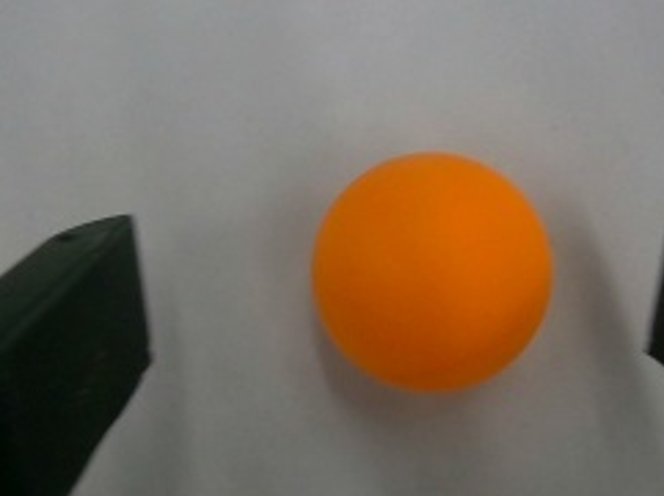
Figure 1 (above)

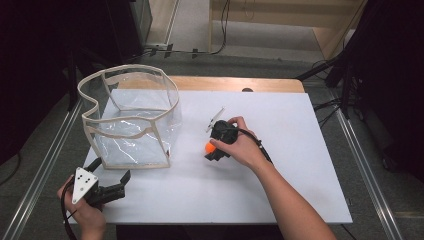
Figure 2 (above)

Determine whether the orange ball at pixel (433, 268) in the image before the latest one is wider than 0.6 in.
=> Yes.
